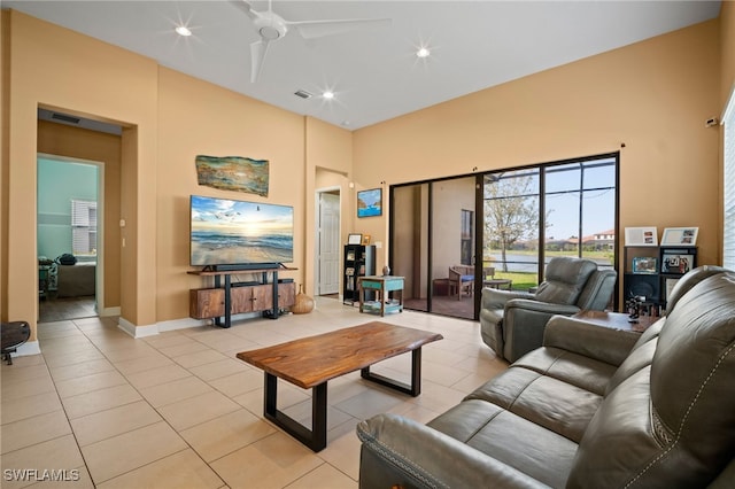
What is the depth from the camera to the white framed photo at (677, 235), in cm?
346.5
